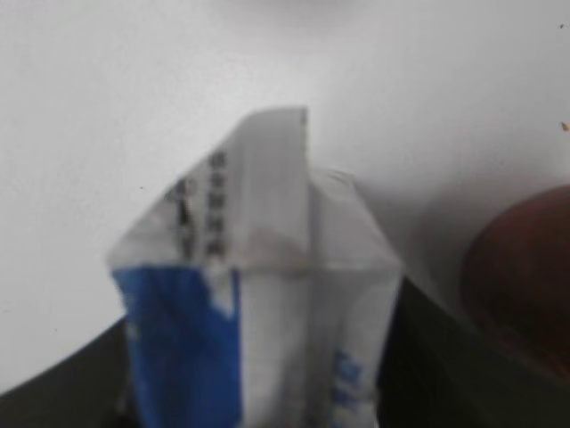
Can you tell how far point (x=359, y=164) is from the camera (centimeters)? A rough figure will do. ~12 cm
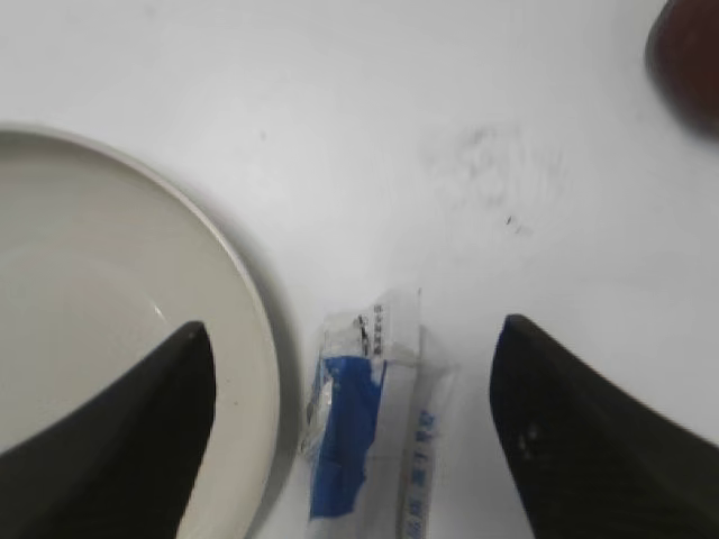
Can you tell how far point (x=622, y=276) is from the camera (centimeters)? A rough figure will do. ~21 cm
